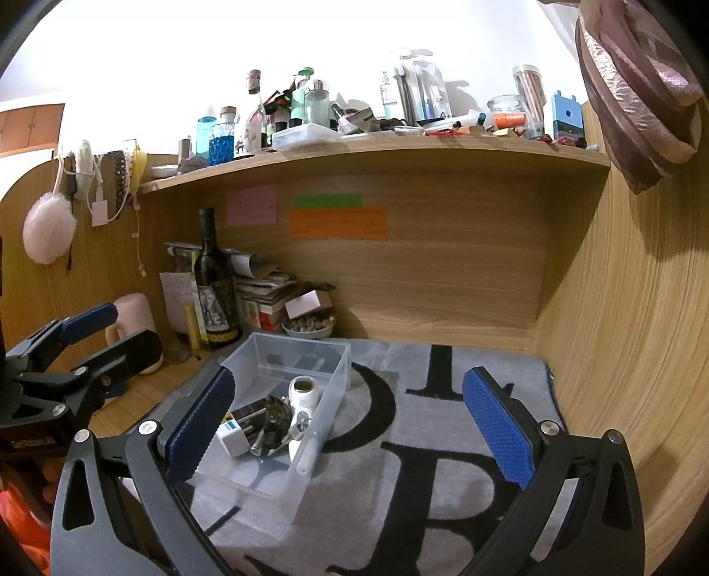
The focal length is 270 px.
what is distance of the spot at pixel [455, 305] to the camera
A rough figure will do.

506 mm

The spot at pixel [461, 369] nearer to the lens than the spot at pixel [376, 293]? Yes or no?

yes

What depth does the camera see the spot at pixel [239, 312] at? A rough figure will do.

505 mm

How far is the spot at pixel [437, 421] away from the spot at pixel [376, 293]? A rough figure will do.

291 mm

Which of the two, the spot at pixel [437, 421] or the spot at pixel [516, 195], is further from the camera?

the spot at pixel [516, 195]

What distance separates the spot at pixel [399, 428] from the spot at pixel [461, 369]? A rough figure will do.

171 mm

